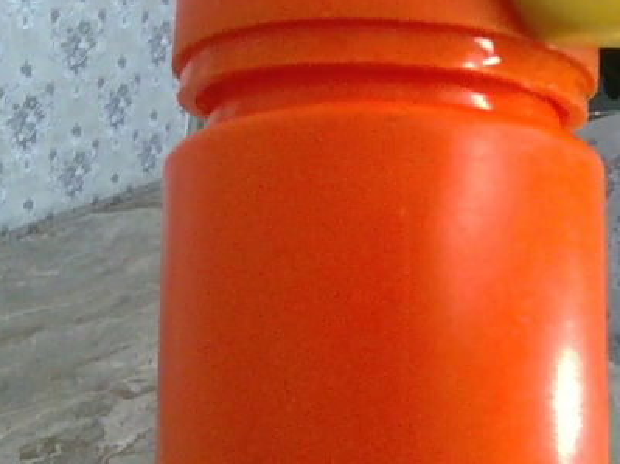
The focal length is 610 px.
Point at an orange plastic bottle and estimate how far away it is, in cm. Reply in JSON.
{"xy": [376, 359], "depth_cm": 5.1}
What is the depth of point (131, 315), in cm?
49.9
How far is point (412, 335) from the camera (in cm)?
5.1
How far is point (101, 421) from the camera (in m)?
0.395
